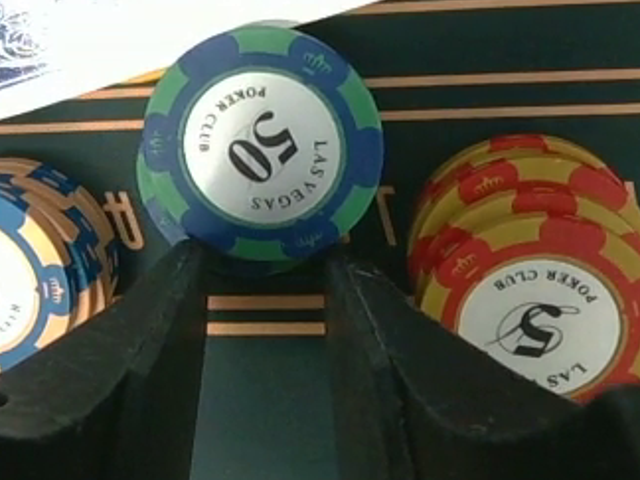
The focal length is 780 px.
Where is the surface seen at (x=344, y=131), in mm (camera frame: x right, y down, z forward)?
(4, -17, 124)

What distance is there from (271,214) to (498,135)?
4.3cm

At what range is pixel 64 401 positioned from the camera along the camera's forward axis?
0.238ft

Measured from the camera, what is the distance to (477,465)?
0.154 ft

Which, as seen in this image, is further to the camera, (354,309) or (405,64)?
(405,64)

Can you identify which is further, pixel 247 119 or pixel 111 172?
pixel 111 172

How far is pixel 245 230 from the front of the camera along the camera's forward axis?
13.2cm

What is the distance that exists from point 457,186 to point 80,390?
7.4 cm

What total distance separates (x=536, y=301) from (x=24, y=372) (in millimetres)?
81

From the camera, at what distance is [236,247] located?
5.25 inches

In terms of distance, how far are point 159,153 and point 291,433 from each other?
2.81 inches

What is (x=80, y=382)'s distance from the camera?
0.262 ft

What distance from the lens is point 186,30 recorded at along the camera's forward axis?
0.128 metres

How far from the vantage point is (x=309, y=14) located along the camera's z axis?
12.5 centimetres

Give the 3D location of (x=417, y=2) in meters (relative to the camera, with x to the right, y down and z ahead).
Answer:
(0.017, -0.040, 0.130)

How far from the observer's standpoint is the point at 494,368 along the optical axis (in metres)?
0.089

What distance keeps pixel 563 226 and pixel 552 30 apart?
33 millimetres

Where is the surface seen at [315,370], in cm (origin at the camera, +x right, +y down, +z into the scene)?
(-0.1, 2.6, 16.2)

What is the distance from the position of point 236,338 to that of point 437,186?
54 millimetres

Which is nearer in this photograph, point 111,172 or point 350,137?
point 350,137

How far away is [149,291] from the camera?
11.3 centimetres
